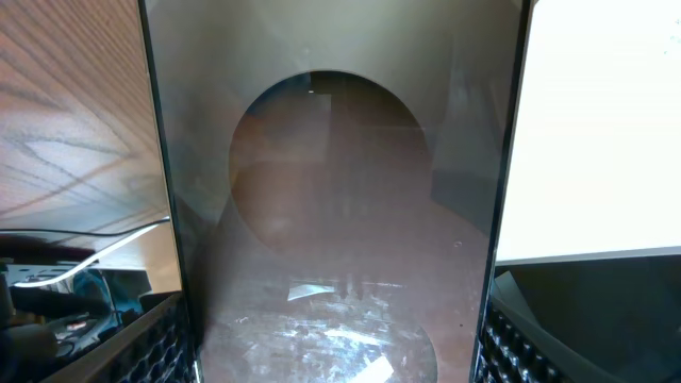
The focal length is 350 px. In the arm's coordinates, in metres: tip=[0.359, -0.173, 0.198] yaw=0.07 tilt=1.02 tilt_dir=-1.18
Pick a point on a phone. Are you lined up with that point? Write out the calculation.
Phone: at (335, 213)
Going straight down, the gripper lands at: (339, 314)
Error right in the picture ≈ 0.011 m
Error up in the picture ≈ 0.018 m
Picture right, in the arm's axes = (cos(yaw), sin(yaw)) = (cos(0.07), sin(0.07)) = (0.998, 0.070)
Picture up, in the arm's axes = (-sin(yaw), cos(yaw)) = (-0.070, 0.998)
Move = error right × picture right + error up × picture up = 0.011 × (0.998, 0.070) + 0.018 × (-0.070, 0.998) = (0.010, 0.019) m
Goal = tip + move = (0.359, -0.173) + (0.010, 0.019) = (0.369, -0.154) m
Distance to move = √(0.010² + 0.019²) = 0.021 m
Lined up (within 0.02 m)? 0.021 ≥ 0.02, so no
